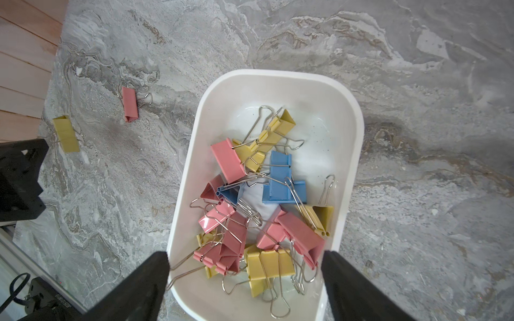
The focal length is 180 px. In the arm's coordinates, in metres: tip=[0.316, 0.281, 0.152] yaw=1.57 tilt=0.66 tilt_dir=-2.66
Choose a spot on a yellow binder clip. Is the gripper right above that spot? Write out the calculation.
Yellow binder clip: at (320, 213)
Going straight down, the gripper lands at: (281, 218)
Gap right in the picture ≈ 0.040 m
Gap up in the picture ≈ 0.009 m
Picture right, in the arm's axes = (cos(yaw), sin(yaw)) = (cos(1.57), sin(1.57)) = (0.001, 1.000)
Picture up, in the arm's axes = (-sin(yaw), cos(yaw)) = (-1.000, 0.001)
Move = gap right × picture right + gap up × picture up = 0.040 × (0.001, 1.000) + 0.009 × (-1.000, 0.001) = (-0.009, 0.040) m
Target = tip + move = (0.316, 0.281) + (-0.009, 0.040) = (0.307, 0.321) m
Distance to move = √((-0.009)² + 0.040²) = 0.041 m
Lined up (within 0.02 m)? 0.041 ≥ 0.02, so no
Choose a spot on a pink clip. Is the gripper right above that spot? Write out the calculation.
Pink clip: at (225, 155)
Going straight down, the gripper lands at: (281, 218)
Gap right in the picture ≈ -0.066 m
Gap up in the picture ≈ 0.067 m
Picture right, in the arm's axes = (cos(yaw), sin(yaw)) = (cos(1.57), sin(1.57)) = (0.001, 1.000)
Picture up, in the arm's axes = (-sin(yaw), cos(yaw)) = (-1.000, 0.001)
Move = gap right × picture right + gap up × picture up = -0.066 × (0.001, 1.000) + 0.067 × (-1.000, 0.001) = (-0.067, -0.066) m
Target = tip + move = (0.316, 0.281) + (-0.067, -0.066) = (0.249, 0.215) m
Distance to move = √((-0.067)² + (-0.066)²) = 0.094 m
Lined up (within 0.02 m)? 0.094 ≥ 0.02, so no
